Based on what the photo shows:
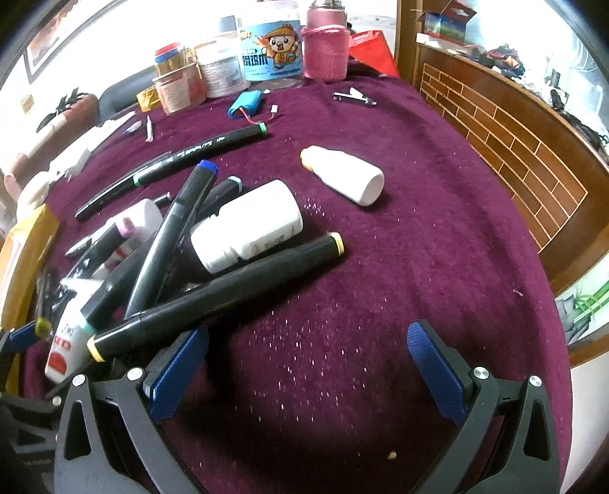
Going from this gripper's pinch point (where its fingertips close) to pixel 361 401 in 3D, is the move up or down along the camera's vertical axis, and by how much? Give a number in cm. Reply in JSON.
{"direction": "down", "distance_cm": 3.0}

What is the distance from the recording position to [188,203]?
11.3 centimetres

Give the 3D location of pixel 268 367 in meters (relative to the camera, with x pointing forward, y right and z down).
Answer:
(0.104, -0.018, 0.053)

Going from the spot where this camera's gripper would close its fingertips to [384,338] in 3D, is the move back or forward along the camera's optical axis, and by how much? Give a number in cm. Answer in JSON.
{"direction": "back", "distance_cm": 2.1}

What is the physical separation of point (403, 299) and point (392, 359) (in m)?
0.034

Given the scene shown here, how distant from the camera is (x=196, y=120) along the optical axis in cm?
26.8

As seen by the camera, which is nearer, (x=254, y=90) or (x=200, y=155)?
(x=200, y=155)

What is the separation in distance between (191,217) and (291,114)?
0.670 feet

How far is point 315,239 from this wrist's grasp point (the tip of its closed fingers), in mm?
47

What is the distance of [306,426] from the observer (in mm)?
87

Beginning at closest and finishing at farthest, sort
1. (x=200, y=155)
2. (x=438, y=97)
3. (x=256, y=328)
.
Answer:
(x=256, y=328) → (x=200, y=155) → (x=438, y=97)

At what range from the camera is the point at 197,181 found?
115 millimetres

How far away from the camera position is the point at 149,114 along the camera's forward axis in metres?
0.342

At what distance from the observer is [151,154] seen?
0.750 feet

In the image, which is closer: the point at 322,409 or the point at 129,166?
the point at 322,409

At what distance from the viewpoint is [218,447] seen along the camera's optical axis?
0.080m

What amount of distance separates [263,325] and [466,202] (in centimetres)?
17.4

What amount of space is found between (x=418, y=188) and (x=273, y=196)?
11.7 centimetres

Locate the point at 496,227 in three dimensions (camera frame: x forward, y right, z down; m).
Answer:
(0.136, 0.147, -0.023)

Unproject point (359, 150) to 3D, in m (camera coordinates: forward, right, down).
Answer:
(0.195, 0.049, -0.098)

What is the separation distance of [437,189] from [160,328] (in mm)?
208

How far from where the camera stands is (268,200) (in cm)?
12.1

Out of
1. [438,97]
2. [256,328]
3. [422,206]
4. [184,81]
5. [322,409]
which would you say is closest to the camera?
[322,409]

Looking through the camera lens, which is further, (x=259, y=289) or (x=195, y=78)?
(x=195, y=78)

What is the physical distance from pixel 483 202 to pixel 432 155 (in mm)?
68

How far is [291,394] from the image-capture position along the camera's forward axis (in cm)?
9.6

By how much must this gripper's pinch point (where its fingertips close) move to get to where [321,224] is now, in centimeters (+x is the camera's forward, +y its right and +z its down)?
(2.1, 0.9, -5.8)
